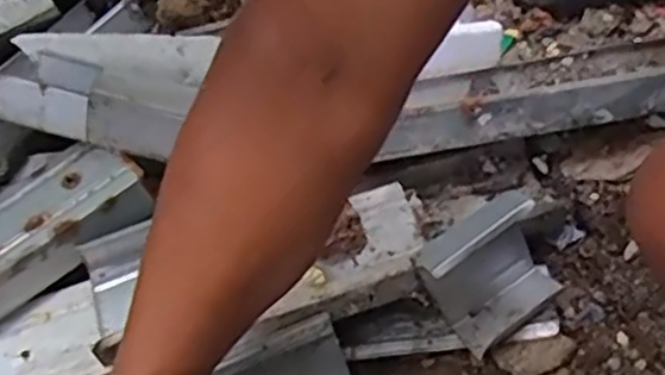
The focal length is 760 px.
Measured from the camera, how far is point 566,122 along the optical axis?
21.81 inches

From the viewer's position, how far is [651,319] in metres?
0.535

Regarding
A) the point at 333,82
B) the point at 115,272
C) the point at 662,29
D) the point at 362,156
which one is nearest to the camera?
the point at 333,82

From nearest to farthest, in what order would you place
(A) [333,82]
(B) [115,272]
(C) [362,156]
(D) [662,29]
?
(A) [333,82] → (C) [362,156] → (B) [115,272] → (D) [662,29]

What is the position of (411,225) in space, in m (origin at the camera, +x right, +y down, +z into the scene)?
(0.056, 0.027, 0.541)

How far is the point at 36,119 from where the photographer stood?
0.521 meters

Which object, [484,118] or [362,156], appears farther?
[484,118]

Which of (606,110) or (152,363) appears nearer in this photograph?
(152,363)

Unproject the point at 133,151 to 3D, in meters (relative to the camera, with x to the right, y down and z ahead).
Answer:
(-0.139, -0.025, 0.530)

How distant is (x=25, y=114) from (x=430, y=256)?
0.290 metres

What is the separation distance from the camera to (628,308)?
537 millimetres

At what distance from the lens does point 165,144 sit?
1.760 ft

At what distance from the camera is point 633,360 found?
0.524m

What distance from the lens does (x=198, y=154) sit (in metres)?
0.328

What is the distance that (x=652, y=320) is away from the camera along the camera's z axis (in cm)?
53.5

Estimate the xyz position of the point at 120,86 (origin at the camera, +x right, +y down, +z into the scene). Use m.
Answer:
(-0.159, -0.076, 0.569)

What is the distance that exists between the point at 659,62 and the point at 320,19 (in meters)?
0.423

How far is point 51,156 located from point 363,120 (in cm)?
35.6

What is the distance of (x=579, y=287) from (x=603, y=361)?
0.177ft

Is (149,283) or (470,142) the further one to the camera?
(470,142)

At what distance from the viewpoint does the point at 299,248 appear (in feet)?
1.181

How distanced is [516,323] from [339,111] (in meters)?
0.270
